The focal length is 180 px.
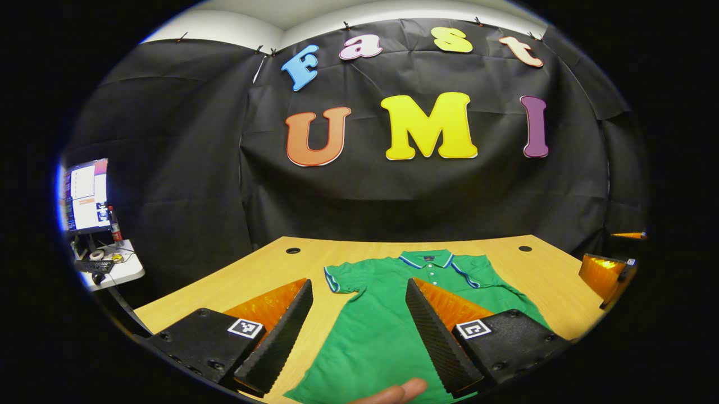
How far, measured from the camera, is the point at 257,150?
704 mm

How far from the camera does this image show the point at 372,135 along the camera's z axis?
1.925ft

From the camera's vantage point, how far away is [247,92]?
0.65 m

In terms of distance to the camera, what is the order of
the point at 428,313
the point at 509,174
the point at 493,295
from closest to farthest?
the point at 428,313, the point at 493,295, the point at 509,174

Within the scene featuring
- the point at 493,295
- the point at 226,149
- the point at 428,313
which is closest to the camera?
the point at 428,313

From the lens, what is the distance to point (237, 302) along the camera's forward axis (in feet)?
0.88

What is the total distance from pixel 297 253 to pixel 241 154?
63.8cm

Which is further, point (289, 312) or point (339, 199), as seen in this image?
point (339, 199)

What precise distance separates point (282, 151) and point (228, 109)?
425 mm

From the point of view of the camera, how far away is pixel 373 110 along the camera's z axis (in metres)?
0.56

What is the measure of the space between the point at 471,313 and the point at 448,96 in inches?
26.46

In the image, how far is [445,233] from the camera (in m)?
0.57

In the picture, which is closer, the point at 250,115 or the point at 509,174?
the point at 509,174

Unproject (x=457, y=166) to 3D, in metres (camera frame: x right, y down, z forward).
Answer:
(0.322, -0.140, 0.511)

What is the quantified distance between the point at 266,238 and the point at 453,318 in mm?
889

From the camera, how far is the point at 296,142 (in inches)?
26.22

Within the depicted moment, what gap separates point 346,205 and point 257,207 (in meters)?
0.46

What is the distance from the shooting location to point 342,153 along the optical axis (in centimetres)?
62.2

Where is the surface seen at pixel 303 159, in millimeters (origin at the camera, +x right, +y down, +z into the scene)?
(-220, -204, 671)

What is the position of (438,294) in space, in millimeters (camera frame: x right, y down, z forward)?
(57, 73, 104)

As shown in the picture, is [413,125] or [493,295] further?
[413,125]

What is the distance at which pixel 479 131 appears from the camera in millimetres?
460

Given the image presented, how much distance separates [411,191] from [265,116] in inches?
29.17
